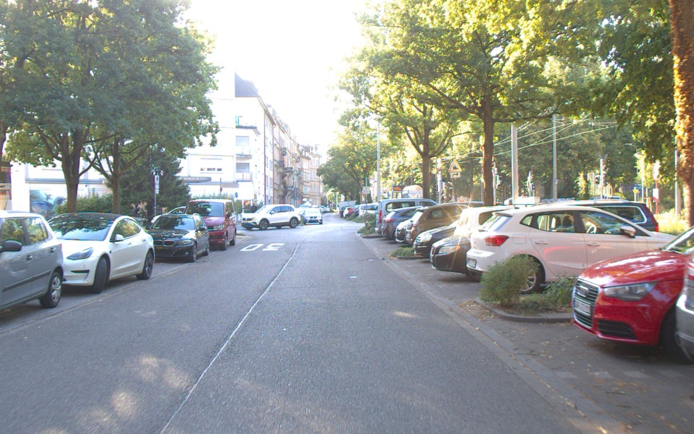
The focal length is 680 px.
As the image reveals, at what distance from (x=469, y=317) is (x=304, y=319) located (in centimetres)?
227

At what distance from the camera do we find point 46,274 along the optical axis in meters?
10.3

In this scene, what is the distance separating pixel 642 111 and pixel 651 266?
1117cm

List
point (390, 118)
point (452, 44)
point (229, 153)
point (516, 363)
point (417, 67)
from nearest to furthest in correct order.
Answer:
1. point (516, 363)
2. point (452, 44)
3. point (417, 67)
4. point (390, 118)
5. point (229, 153)

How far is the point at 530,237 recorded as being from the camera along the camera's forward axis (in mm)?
11565

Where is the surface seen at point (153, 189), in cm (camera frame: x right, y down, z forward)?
(-1511, -201, 5318)

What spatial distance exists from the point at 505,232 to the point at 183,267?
10851mm

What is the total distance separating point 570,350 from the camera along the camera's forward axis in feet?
23.5

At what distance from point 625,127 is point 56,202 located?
181ft

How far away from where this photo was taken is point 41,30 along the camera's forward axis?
1981 cm

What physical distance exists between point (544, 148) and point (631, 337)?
203 ft

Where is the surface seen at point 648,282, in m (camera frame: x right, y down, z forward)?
(2.76, 0.57, 6.30)

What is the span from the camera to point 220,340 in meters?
7.86

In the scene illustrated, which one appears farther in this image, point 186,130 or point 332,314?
point 186,130

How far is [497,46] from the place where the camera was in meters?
20.8

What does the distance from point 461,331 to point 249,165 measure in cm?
7283

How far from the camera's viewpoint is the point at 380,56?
64.4 feet

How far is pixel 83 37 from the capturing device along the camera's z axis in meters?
21.7

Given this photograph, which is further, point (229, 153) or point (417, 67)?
point (229, 153)

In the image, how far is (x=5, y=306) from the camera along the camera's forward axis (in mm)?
9069

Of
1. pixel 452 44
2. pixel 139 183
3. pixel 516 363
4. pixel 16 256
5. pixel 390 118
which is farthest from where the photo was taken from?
pixel 139 183

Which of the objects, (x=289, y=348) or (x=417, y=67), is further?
(x=417, y=67)

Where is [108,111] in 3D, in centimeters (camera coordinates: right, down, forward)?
(-760, -321, 2161)
